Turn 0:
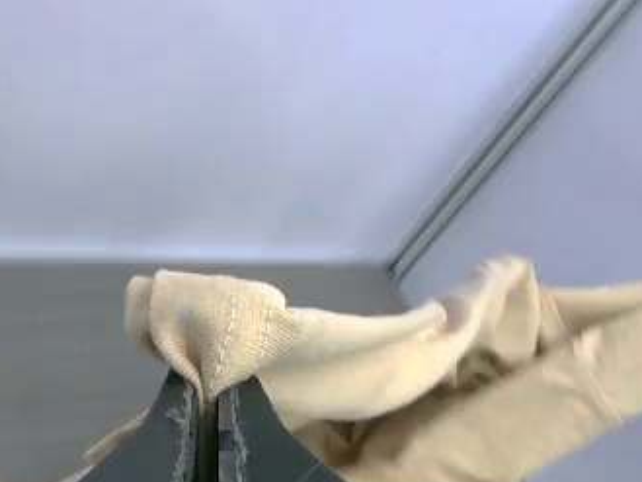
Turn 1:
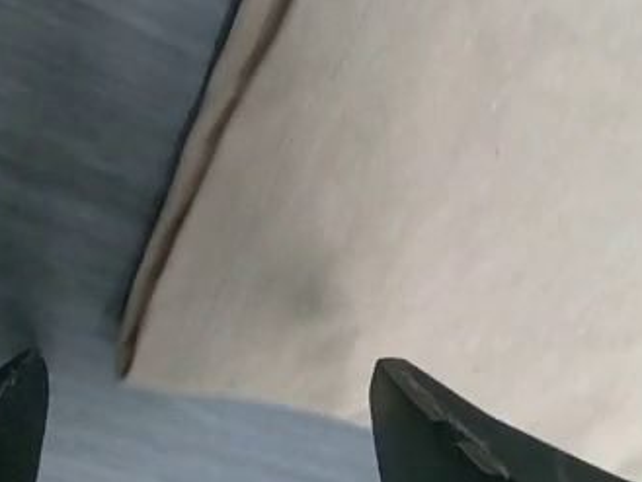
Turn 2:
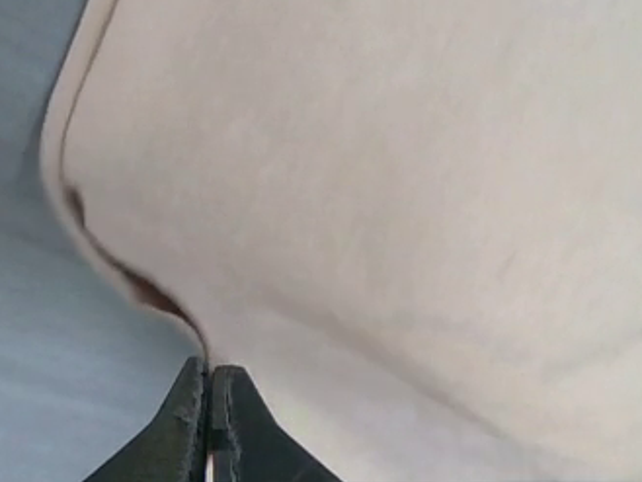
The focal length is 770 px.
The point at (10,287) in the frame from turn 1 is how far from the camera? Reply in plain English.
Looks like 138 mm.
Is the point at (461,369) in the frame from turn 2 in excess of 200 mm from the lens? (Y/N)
Y
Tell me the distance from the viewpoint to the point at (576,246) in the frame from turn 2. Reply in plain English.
The camera is 382 mm from the point at (576,246) in the frame from turn 2.
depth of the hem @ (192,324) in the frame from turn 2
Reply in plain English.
Depth: 291 mm.
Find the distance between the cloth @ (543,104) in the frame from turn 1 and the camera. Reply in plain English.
171 mm or so.
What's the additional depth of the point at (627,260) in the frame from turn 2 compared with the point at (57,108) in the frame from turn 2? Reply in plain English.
About 146 mm.
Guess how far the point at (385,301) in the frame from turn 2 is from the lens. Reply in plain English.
Approximately 332 mm.
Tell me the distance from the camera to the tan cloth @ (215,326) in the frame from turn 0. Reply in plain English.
Estimated at 135 mm.
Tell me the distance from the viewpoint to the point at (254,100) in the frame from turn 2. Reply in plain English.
It's roughly 290 mm from the lens.
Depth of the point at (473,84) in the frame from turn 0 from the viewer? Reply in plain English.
Depth: 921 mm.
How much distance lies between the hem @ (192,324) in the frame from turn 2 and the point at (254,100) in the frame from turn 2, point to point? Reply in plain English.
Best guess: 88 mm.
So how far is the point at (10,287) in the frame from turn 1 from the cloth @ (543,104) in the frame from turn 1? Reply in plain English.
Straight line: 116 mm.
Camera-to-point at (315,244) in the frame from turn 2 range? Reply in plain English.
311 mm or so.
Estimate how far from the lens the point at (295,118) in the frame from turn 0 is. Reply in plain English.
Roughly 820 mm.
